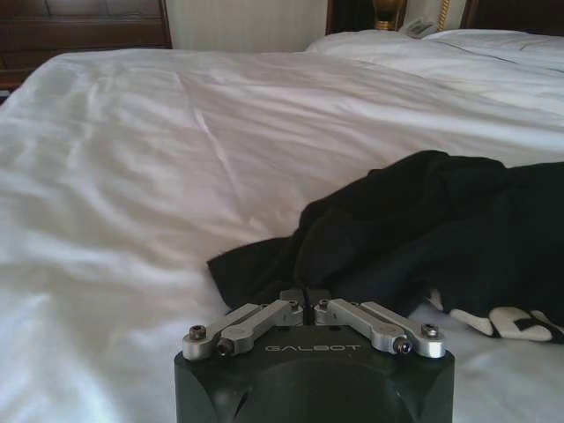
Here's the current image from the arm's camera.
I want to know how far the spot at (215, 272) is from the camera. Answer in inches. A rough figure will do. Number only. 12
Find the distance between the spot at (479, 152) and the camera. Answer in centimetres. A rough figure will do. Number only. 57
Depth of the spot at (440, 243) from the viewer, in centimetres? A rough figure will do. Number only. 29
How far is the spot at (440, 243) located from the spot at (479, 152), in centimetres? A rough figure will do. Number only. 37
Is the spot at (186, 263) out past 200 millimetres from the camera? yes
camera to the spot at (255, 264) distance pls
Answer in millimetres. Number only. 296
